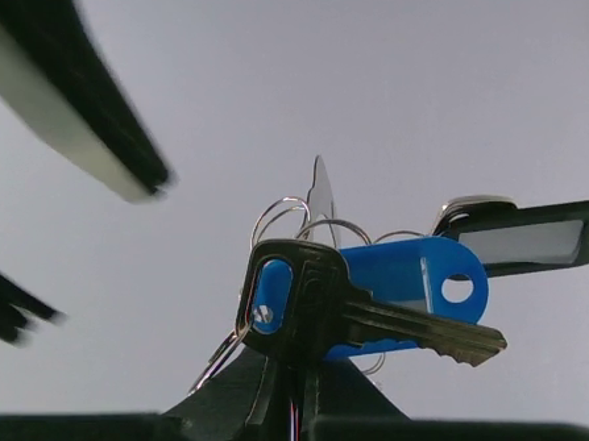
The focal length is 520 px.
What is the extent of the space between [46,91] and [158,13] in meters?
0.749

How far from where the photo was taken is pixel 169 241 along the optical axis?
0.724 meters

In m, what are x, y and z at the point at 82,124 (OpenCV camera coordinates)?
(-0.037, -0.016, 0.093)

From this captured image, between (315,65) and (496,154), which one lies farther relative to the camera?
(315,65)

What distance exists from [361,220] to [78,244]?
1.309 feet

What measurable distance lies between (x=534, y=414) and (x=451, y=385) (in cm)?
10.9

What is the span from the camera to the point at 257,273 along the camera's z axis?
102 mm

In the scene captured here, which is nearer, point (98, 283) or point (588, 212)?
point (588, 212)

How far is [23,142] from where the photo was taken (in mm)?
774

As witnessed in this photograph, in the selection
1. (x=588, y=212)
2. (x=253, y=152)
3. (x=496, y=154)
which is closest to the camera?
(x=588, y=212)

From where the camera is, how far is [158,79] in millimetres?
760

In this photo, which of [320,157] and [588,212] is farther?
[320,157]

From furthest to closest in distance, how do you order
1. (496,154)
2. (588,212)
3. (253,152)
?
(253,152), (496,154), (588,212)

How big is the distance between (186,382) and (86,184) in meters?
0.312

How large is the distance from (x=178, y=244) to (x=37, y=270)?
209 mm

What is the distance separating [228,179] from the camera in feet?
2.374

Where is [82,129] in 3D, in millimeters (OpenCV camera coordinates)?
(-37, -16, 95)

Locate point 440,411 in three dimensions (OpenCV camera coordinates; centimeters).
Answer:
(18.8, 24.6, 63.8)

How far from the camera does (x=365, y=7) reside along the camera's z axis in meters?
0.726

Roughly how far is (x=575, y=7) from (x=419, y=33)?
0.675ft

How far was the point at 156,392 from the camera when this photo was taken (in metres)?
0.698

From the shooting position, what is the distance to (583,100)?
661 mm

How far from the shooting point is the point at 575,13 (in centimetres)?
67.8
